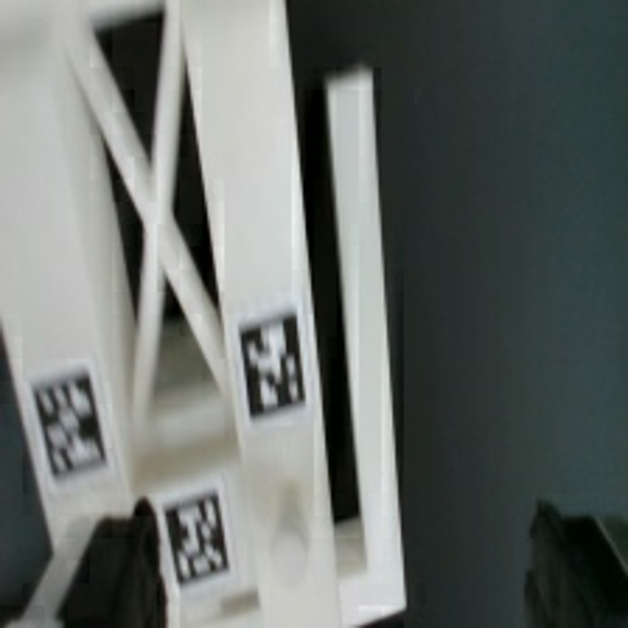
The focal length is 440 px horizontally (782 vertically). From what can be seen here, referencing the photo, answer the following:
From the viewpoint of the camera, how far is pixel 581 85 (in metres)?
0.240

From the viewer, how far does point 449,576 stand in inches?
11.71

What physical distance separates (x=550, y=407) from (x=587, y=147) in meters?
0.091

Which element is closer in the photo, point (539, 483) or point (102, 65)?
point (102, 65)

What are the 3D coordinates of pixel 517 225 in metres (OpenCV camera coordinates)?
(0.113, -0.027, 0.254)

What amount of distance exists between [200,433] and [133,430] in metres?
0.024

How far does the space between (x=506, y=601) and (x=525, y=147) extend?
174mm

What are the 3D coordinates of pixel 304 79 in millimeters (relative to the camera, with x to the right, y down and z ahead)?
(-7, -67, 231)

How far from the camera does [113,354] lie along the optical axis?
0.505 ft

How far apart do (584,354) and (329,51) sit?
186 millimetres

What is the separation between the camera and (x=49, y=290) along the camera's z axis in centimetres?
14.3

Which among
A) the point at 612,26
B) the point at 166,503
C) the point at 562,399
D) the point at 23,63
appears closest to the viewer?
the point at 23,63

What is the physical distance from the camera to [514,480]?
287 mm

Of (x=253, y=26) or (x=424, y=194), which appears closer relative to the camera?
(x=253, y=26)

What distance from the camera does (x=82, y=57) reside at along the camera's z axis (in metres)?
0.139

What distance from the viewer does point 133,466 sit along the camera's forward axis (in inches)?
6.30

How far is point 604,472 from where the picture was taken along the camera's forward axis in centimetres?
28.9

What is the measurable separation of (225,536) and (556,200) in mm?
208

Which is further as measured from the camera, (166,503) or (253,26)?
(166,503)

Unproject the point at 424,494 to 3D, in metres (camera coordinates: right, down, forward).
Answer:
(0.068, 0.067, 0.284)

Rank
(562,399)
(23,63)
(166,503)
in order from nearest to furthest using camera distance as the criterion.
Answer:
(23,63) → (166,503) → (562,399)

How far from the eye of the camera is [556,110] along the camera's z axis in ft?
0.795

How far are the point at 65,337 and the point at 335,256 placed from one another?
14.1cm
